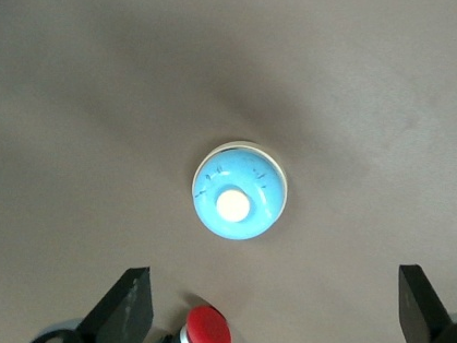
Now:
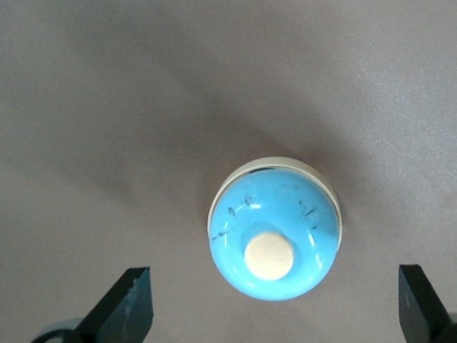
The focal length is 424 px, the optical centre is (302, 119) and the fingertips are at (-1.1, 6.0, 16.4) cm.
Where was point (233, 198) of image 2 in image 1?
[210, 168]
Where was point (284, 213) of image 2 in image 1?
[243, 177]
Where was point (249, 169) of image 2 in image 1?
[221, 149]
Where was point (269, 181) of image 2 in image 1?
[234, 156]
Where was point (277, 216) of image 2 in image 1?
[239, 179]
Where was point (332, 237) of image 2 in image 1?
[277, 193]
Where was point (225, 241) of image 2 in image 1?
[204, 197]
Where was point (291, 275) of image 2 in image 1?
[250, 220]
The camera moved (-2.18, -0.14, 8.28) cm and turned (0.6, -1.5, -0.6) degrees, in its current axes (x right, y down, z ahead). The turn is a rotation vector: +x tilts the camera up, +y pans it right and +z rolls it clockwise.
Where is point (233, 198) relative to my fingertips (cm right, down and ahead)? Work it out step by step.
Same point in image 1: (210, 168)
Lens distortion: small
Without the rotation = (210, 168) rotated by (-0.6, 1.5, 0.6) degrees = (221, 171)
Parallax in y = 171 − 198 = -27 px
Pixels from centre = 171 − 119 = 52 px
Depth = (focal length × move down − pixels from centre × move ahead) / parallax = (424 × (-0.14) − 52 × 8.28) / (-27) = (-59.36 − 430.56) / (-27) = -489.92 / (-27) = 18.1 cm
Right of the camera = (x − centre x) × depth / focal length = (233 − 302) × 18.1 / 424 = -2.9 cm
Down from the camera = (y − centre y) × depth / focal length = (198 − 119) × 18.1 / 424 = 3.4 cm
From the fingertips = (right, down, depth) − fingertips = (-2.9, 3.4, 18.1) − (-1.1, 6.0, 16.4) = (-1.8, -2.6, 1.7) cm
Between the fingers? no
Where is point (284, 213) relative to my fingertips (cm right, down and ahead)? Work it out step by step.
Same point in image 1: (243, 177)
Lens distortion: small
Without the rotation = (243, 177) rotated by (-0.6, 1.5, 0.6) degrees = (254, 181)
Parallax in y = 181 − 213 = -32 px
Pixels from centre = 181 − 119 = 62 px
Depth = (focal length × move down − pixels from centre × move ahead) / parallax = (424 × (-0.14) − 62 × 8.28) / (-32) = (-59.36 − 513.36) / (-32) = -572.72 / (-32) = 17.9 cm
Right of the camera = (x − centre x) × depth / focal length = (284 − 302) × 17.9 / 424 = -0.8 cm
Down from the camera = (y − centre y) × depth / focal length = (213 − 119) × 17.9 / 424 = 4.0 cm
From the fingertips = (right, down, depth) − fingertips = (-0.8, 4.0, 17.9) − (-1.1, 6.0, 16.4) = (0.3, -2.0, 1.5) cm
Between the fingers? no
